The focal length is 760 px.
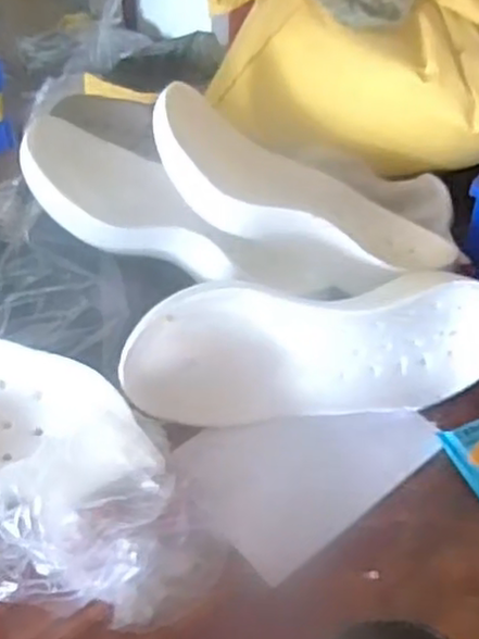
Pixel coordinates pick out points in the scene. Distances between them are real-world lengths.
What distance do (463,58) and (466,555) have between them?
0.412 metres

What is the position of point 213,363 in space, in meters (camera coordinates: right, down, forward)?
(-0.020, 0.033, 0.581)

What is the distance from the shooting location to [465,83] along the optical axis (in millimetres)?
664

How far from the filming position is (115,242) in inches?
24.06

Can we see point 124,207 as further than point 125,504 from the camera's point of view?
Yes

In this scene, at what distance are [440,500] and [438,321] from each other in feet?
0.448

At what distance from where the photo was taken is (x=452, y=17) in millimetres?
687

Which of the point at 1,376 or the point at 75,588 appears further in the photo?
the point at 1,376

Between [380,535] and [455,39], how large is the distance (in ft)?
1.412

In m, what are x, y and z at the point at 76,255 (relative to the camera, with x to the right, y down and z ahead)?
(-0.139, -0.054, 0.637)

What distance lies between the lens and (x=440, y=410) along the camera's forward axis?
64.2cm

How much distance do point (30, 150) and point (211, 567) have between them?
0.349 m

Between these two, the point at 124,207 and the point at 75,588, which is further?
the point at 124,207

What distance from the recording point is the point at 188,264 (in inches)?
24.75

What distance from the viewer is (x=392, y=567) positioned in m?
0.531

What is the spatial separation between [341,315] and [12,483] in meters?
0.272

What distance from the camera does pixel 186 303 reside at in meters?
0.554

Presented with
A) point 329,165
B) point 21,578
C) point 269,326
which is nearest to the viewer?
point 21,578

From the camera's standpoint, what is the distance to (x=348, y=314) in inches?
23.25

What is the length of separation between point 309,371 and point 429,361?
10.6 cm

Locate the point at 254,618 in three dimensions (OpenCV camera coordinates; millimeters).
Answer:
(9, 195, 509)

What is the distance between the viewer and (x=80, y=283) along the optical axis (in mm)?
593

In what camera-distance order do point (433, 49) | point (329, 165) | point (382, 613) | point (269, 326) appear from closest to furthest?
point (382, 613)
point (269, 326)
point (433, 49)
point (329, 165)
